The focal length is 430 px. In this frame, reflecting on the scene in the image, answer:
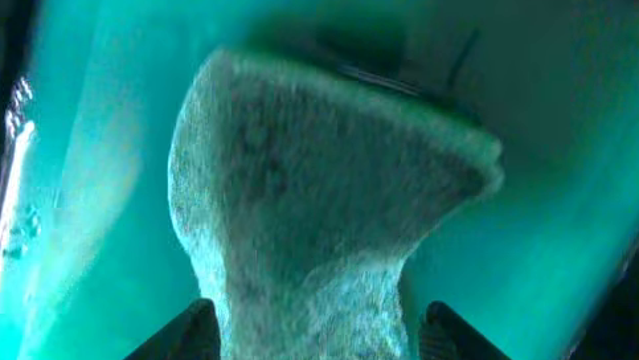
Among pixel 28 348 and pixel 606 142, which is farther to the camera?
pixel 28 348

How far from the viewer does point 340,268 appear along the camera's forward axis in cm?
9.9

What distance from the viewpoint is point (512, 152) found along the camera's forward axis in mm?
115

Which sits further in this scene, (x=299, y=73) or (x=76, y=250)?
(x=76, y=250)

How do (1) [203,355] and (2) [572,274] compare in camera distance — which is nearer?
(1) [203,355]

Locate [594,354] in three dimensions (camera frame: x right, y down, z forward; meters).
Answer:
(0.078, 0.049, 0.122)

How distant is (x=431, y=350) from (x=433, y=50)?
7.1cm

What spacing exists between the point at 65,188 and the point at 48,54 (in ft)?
0.12

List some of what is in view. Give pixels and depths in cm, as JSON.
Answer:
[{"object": "sponge", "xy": [330, 184], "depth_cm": 9.2}]

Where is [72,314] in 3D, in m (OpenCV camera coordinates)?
(-0.078, 0.042, 0.135)

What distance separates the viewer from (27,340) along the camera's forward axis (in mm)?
138

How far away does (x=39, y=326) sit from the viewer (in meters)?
0.14

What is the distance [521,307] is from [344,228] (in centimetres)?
6.9

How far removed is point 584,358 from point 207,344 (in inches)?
4.25

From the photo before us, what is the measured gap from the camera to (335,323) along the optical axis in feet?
0.34

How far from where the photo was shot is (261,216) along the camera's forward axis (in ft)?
0.31

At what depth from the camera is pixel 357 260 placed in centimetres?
9.8

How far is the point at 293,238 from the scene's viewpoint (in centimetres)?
9.6
